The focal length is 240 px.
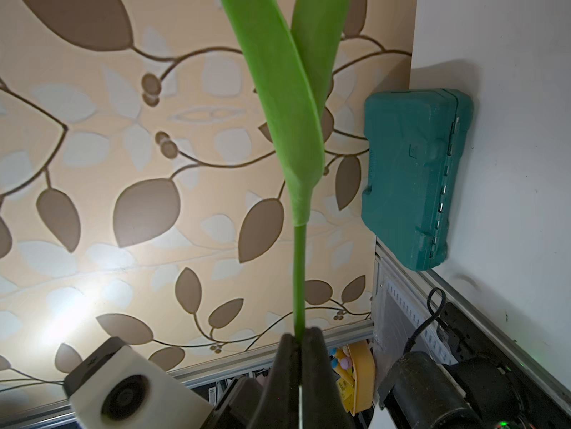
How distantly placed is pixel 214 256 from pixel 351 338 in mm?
444

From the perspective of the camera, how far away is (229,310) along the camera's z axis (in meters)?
0.575

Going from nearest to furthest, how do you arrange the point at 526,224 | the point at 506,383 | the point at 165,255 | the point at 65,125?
the point at 526,224, the point at 506,383, the point at 65,125, the point at 165,255

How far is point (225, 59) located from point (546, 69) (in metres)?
0.386

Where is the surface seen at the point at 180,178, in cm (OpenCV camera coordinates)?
(-18.6, -6.0, 43.5)

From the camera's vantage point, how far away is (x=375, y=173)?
426mm

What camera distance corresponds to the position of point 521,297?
0.256 metres

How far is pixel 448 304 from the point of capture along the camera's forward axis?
1.158 feet

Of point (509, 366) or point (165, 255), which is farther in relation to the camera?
point (165, 255)

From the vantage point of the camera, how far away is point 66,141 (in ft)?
1.257

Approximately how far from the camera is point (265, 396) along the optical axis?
0.070 m

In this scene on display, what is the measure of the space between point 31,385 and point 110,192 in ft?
1.545

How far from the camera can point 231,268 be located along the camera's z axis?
530 millimetres

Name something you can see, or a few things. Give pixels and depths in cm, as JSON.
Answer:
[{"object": "teal case", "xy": [412, 174], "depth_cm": 32.8}]

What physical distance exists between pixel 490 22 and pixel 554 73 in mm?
87

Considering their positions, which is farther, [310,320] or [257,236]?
[310,320]

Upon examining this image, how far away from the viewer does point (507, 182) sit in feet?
0.818

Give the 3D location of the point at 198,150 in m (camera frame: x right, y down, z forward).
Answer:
(-0.150, -0.104, 0.422)
